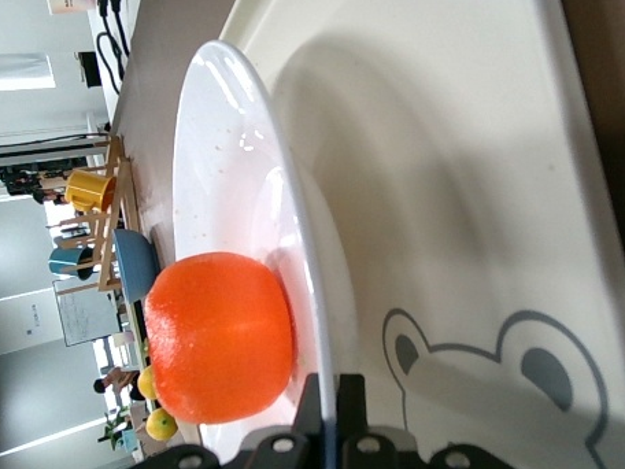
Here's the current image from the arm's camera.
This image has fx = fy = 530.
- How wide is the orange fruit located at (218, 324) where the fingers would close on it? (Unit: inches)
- 2 inches, roughly.
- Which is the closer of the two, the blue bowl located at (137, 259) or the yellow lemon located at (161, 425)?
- The blue bowl is nearer the lens.
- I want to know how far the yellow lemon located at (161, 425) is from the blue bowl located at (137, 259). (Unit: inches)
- My estimate is 16 inches.
